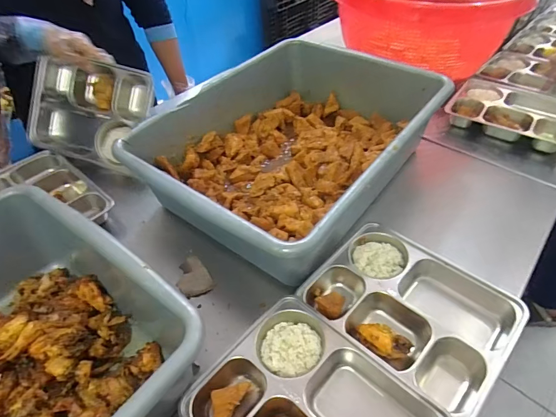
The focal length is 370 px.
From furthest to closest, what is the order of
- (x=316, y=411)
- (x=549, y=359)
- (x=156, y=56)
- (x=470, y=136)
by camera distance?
(x=549, y=359) > (x=156, y=56) > (x=470, y=136) > (x=316, y=411)

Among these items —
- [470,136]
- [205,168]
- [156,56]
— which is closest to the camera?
[205,168]

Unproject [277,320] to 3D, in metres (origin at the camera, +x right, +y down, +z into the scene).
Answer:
(-0.001, 0.169, 0.552)

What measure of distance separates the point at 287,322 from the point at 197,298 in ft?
0.571

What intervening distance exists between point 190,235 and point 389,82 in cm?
58.8

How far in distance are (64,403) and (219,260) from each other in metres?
0.301

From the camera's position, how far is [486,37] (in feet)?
3.349

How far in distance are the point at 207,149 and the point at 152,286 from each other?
440 millimetres

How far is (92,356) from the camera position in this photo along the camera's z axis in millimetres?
540

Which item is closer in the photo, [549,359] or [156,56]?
[156,56]

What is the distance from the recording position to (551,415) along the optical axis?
1.248 meters

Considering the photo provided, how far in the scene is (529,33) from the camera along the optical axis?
52.19 inches

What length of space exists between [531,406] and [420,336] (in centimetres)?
110.0

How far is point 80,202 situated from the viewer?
80.4cm

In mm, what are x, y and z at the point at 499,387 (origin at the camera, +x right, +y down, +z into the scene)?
(744, 601, 1202)

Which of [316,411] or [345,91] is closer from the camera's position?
[316,411]

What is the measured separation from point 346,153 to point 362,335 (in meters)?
0.386

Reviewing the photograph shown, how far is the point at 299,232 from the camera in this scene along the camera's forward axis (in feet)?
1.983

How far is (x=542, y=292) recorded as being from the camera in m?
1.417

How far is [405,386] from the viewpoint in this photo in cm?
46.2

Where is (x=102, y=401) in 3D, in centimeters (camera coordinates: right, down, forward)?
(-22.3, 24.6, 47.4)

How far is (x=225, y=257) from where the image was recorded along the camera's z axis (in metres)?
0.680

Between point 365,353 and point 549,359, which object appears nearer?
point 365,353
